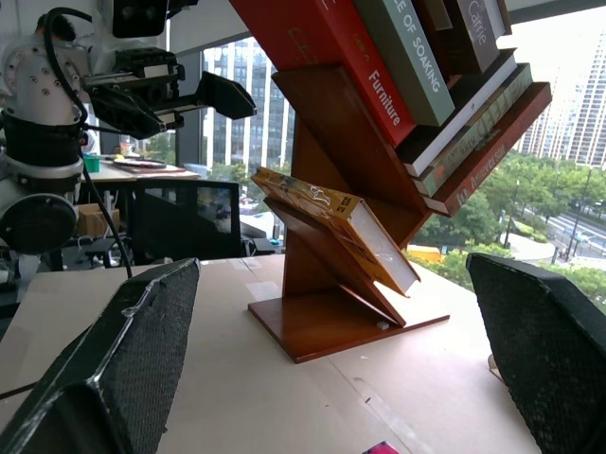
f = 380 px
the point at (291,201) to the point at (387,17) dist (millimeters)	238
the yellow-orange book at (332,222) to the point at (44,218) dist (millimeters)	296
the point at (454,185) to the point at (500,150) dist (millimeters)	65
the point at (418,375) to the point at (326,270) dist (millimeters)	249
